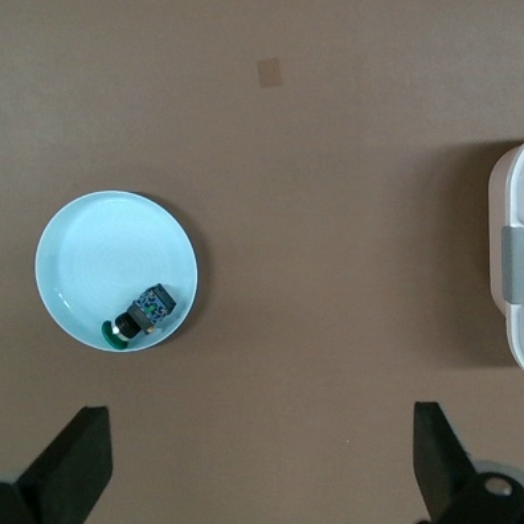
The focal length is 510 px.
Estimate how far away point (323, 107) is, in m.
0.554
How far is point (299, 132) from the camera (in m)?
0.559
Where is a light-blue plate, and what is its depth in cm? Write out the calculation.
Pixel: (113, 245)
Edges: (36, 271), (196, 271)
Apparent size = 196 - 36 = 160 px
Real size ~ 18.3 cm
Depth = focal length * real size / apparent size = 510 * 18.3 / 160 = 58.3 cm
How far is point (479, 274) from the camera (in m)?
0.571
